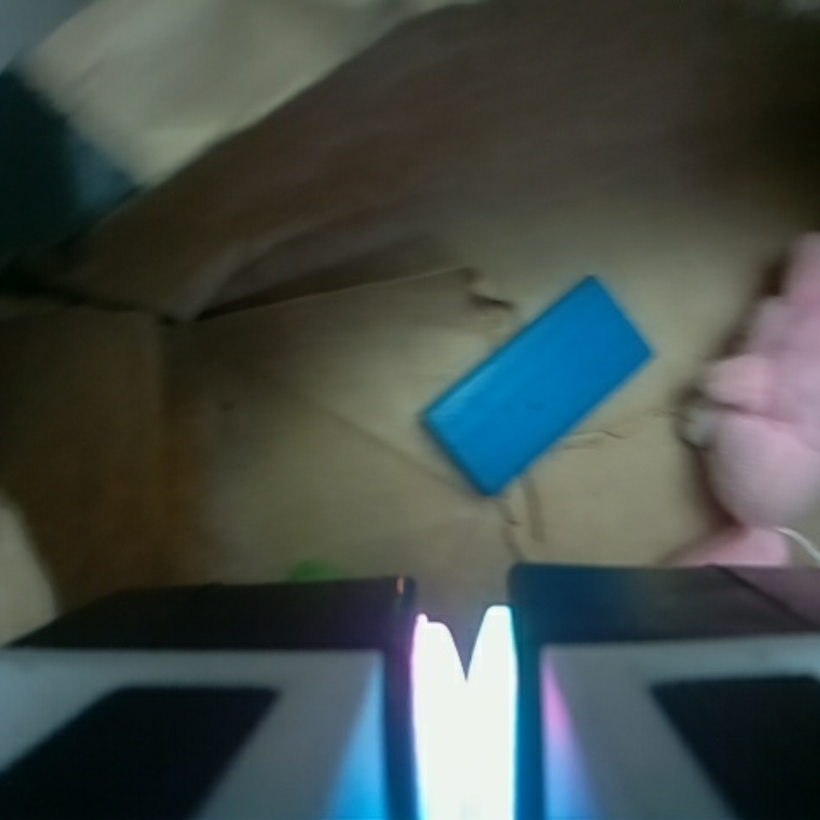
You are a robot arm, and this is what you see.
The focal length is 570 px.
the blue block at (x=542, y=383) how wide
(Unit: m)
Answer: 0.030 meters
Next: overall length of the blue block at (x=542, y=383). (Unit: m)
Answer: 0.062 meters
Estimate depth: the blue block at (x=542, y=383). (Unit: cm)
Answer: 15.8 centimeters
